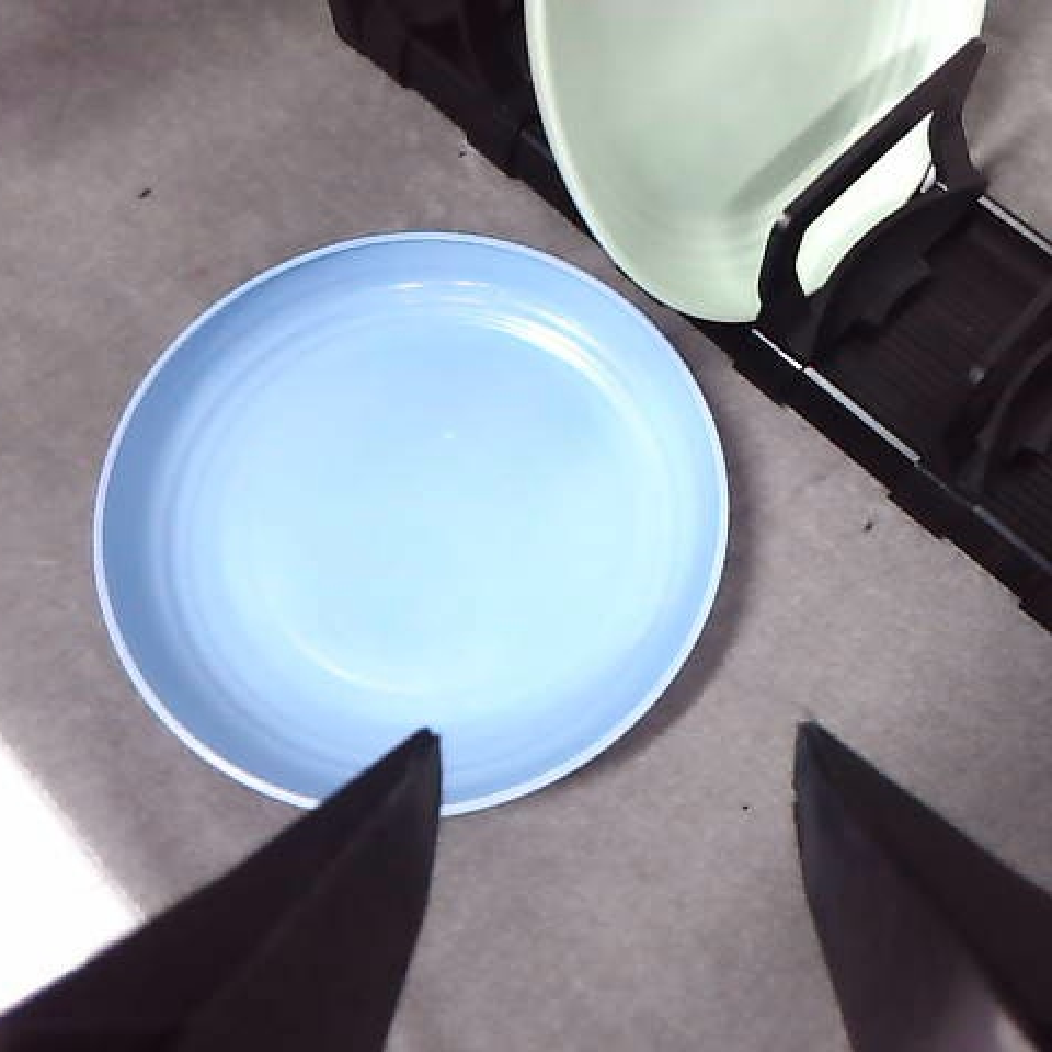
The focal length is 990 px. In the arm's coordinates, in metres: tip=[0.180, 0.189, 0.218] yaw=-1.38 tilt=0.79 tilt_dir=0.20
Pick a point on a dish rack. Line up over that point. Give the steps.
Dish rack: pixel (1004, 470)
Where the gripper would land: (621, 882)
Gap right in the image ≈ 0.133 m
Gap up in the image ≈ 0.133 m
Image right, in the arm's axes = (cos(yaw), sin(yaw)) = (cos(-1.38), sin(-1.38)) = (0.190, -0.982)
Image up, in the arm's axes = (-sin(yaw), cos(yaw)) = (0.982, 0.190)
Move = gap right × image right + gap up × image up = 0.133 × (0.190, -0.982) + 0.133 × (0.982, 0.190) = (0.156, -0.105) m
New position = tip + move = (0.180, 0.189) + (0.156, -0.105) = (0.336, 0.084) m
Length of the move = √(0.156² + (-0.105)²) = 0.188 m
Lined up to begin with (within 0.02 m)? 0.188 ≥ 0.02, so no
